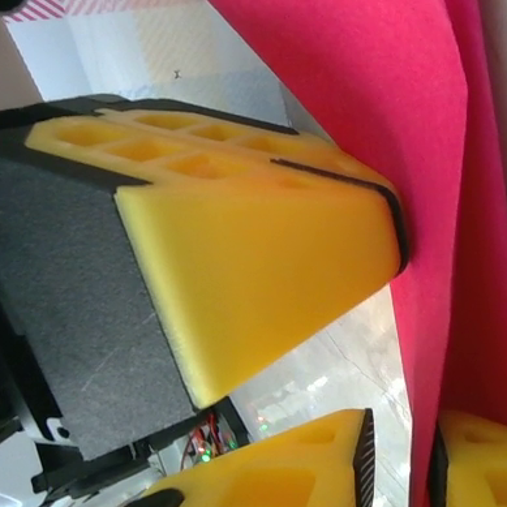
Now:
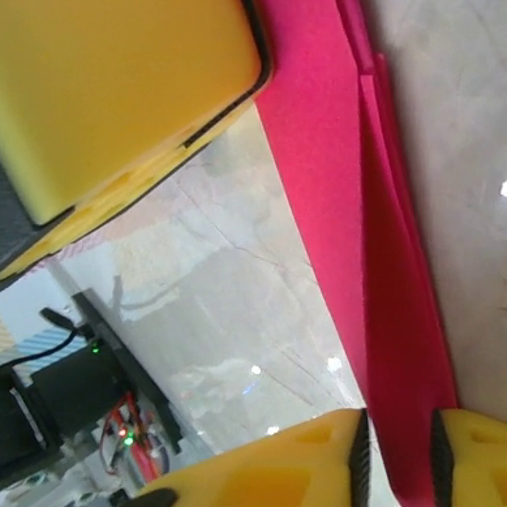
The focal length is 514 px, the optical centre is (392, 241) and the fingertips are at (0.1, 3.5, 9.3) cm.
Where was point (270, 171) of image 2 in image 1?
[390, 320]
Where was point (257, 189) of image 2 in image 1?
[377, 328]
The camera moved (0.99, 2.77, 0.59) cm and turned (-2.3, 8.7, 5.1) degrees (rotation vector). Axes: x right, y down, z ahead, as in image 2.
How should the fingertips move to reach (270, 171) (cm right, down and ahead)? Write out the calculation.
In image 1: (390, 320)
Lens distortion: small
With the camera's turn undone = (390, 320) rotated by (2.3, -8.7, -5.1) degrees = (318, 303)
Parallax in y = 303 − 171 = 132 px
Pixels from centre = 303 − 241 = 62 px
Depth = (focal length × move down − pixels from centre × move ahead) / parallax = (514 × 2.77 − 62 × 0.59) / 132 = (1423.78 − 36.58) / 132 = 1387.2 / 132 = 10.5 cm
Right of the camera = (x − centre x) × depth / focal length = (270 − 392) × 10.5 / 514 = -2.5 cm
Down from the camera = (y − centre y) × depth / focal length = (171 − 241) × 10.5 / 514 = -1.4 cm
From the fingertips = (right, down, depth) − fingertips = (-2.5, -1.4, 10.5) − (0.1, 3.5, 9.3) = (-2.6, -4.9, 1.2) cm
Is that point where the fingertips would close? no
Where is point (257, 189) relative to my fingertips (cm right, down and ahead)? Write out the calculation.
In image 1: (377, 328)
Lens distortion: small
With the camera's turn undone = (377, 328) rotated by (2.3, -8.7, -5.1) degrees = (305, 313)
Parallax in y = 313 − 189 = 124 px
Pixels from centre = 313 − 241 = 72 px
Depth = (focal length × move down − pixels from centre × move ahead) / parallax = (514 × 2.77 − 72 × 0.59) / 124 = (1423.78 − 42.48) / 124 = 1381.3 / 124 = 11.1 cm
Right of the camera = (x − centre x) × depth / focal length = (257 − 392) × 11.1 / 514 = -2.9 cm
Down from the camera = (y − centre y) × depth / focal length = (189 − 241) × 11.1 / 514 = -1.1 cm
From the fingertips = (right, down, depth) − fingertips = (-2.9, -1.1, 11.1) − (0.1, 3.5, 9.3) = (-3.0, -4.6, 1.8) cm
Is that point where the fingertips would close? no
